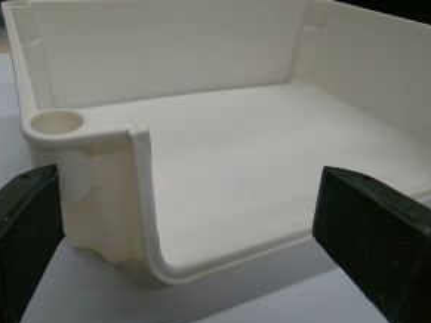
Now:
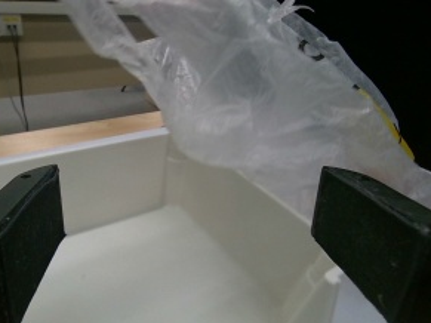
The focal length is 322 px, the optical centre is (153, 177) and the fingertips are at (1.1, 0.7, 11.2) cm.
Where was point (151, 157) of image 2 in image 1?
[283, 25]
